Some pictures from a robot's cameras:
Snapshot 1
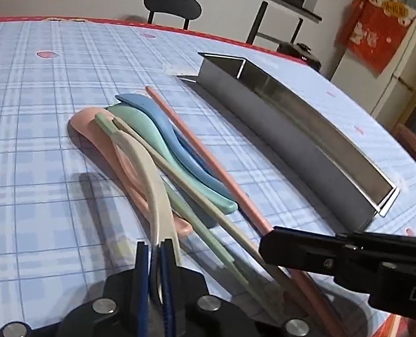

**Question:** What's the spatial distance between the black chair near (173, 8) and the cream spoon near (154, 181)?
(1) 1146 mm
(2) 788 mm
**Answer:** (1)

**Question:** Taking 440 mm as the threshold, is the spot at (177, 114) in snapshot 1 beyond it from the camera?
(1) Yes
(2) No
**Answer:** (2)

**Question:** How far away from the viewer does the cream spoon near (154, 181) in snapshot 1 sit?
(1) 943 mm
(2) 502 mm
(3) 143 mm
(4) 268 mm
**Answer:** (3)

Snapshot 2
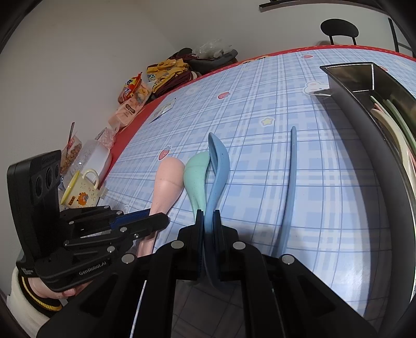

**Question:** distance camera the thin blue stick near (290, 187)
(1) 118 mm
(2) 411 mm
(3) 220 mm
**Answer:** (1)

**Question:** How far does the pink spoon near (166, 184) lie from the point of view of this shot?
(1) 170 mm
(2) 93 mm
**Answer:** (1)

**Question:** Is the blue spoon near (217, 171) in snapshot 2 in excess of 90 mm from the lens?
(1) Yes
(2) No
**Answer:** (1)

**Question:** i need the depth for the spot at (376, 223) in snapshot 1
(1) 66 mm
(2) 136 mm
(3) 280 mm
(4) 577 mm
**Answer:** (3)

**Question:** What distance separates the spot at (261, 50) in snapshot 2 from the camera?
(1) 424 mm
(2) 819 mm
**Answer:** (2)

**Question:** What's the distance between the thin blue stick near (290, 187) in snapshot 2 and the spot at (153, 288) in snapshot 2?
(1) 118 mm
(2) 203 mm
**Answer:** (1)

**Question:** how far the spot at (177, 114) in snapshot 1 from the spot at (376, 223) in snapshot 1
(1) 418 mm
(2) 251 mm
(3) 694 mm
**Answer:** (2)

